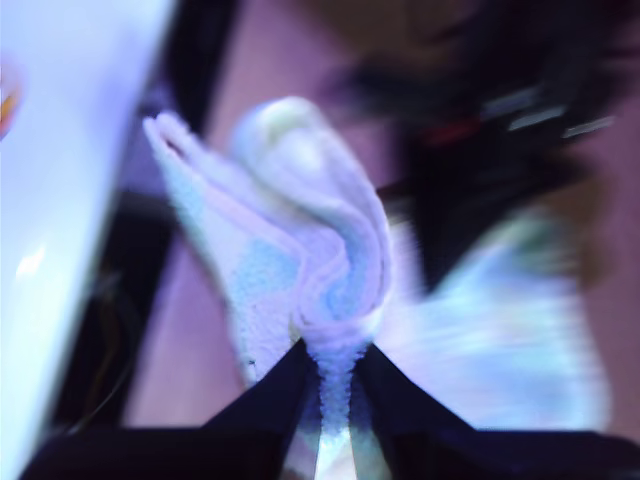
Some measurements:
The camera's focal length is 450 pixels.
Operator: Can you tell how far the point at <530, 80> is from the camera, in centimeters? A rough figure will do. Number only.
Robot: 16
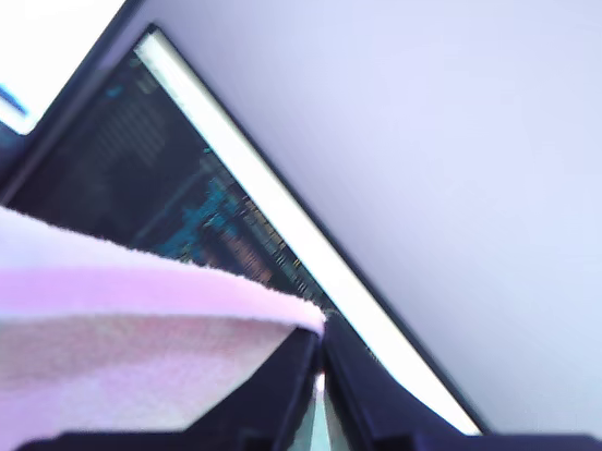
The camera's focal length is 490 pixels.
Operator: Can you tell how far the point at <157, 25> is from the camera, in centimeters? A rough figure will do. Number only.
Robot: 37
